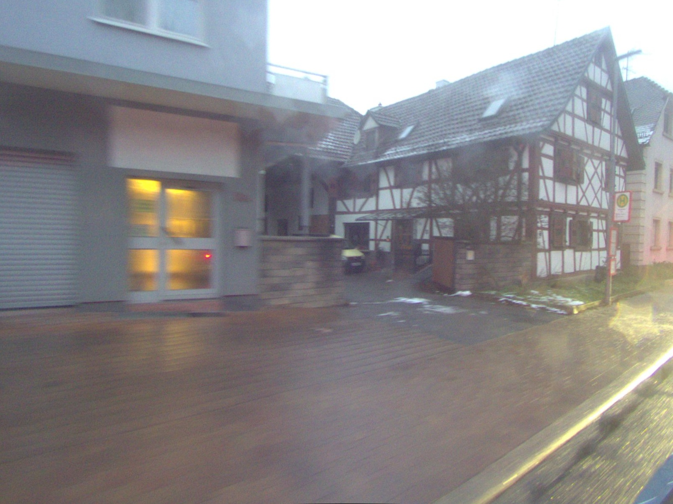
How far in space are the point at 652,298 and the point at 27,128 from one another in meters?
15.3

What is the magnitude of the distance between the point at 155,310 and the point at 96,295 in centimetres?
86

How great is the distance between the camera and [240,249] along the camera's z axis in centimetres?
737

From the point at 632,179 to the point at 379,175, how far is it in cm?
1143

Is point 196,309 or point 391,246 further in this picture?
point 391,246

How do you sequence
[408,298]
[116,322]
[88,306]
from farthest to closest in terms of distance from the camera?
[408,298]
[88,306]
[116,322]

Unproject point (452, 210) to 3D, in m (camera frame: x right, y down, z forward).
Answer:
(3.50, -1.21, 12.49)

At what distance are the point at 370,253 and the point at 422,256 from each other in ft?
10.4

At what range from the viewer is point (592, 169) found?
595 inches

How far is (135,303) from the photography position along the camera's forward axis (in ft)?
22.2

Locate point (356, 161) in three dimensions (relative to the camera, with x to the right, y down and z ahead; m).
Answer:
(0.94, -4.17, 19.79)

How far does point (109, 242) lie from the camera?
6.51m

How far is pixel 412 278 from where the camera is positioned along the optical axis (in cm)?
1483

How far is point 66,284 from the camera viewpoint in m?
6.61

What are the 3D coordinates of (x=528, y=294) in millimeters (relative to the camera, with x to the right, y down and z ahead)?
(4680, 997, 10045)

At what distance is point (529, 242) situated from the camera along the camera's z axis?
12428 mm

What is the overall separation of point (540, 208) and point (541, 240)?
114 centimetres

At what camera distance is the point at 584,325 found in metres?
7.70

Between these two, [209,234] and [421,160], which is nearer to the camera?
[209,234]

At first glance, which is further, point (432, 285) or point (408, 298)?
point (432, 285)

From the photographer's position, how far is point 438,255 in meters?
13.0

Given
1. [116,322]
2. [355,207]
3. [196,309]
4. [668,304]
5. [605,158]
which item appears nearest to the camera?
[116,322]

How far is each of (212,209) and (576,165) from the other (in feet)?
39.2
